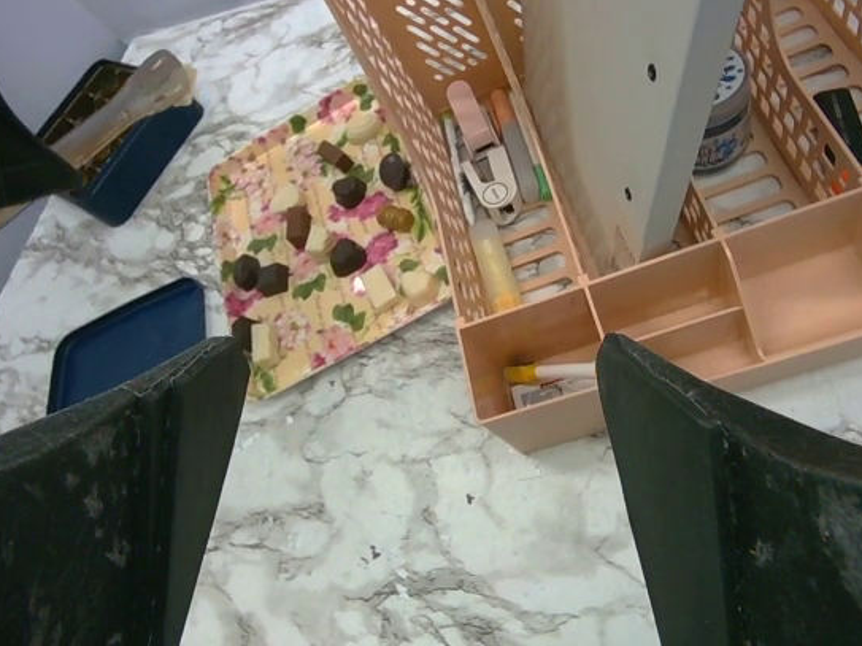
Comparing the peach desk organizer at column 796, row 292 with the floral tray at column 327, row 319, the object closer to the gripper's fingertips is the peach desk organizer.
Since the peach desk organizer at column 796, row 292 won't move, the chocolate at column 348, row 257 must go to the right in the image to meet it.
